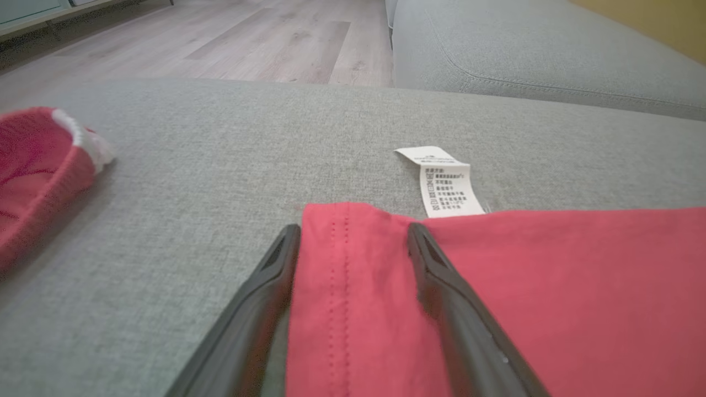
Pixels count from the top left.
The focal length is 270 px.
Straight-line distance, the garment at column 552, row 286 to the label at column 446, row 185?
57 mm.
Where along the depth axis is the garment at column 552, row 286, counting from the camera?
90 mm.
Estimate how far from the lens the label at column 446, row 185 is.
125 mm.
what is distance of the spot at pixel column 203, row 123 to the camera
167 mm.
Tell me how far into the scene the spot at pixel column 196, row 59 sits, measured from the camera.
1236 mm.
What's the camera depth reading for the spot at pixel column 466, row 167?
129 mm.
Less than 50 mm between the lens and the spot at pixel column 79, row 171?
Nope.
